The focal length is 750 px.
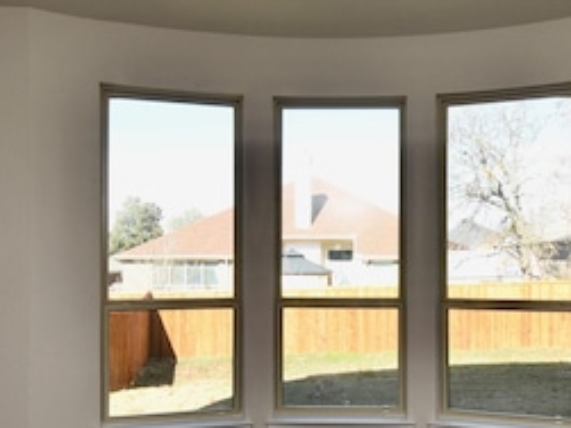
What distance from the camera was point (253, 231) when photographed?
14.6 feet

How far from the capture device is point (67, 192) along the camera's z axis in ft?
13.6

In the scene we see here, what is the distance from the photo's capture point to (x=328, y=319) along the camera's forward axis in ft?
14.7

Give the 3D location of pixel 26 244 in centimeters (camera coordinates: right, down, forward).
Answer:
(-135, 17, 400)

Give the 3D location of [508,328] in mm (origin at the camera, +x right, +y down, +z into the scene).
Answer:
(1279, 659, 4201)

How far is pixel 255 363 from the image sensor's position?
14.4ft

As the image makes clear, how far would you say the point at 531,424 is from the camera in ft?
13.5

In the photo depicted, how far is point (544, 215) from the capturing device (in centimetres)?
416

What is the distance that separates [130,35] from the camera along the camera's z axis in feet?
14.2

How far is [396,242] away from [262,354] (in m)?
1.03

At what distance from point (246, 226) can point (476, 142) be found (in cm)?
143

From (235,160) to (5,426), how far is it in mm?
1917

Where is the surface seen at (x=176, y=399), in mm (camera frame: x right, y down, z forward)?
(-626, 1080, 4344)

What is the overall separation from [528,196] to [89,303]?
99.6 inches

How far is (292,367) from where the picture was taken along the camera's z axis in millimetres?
4462

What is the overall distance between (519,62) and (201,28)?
5.97 feet

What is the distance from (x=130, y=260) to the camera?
169 inches

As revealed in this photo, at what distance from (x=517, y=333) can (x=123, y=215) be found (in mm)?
2330
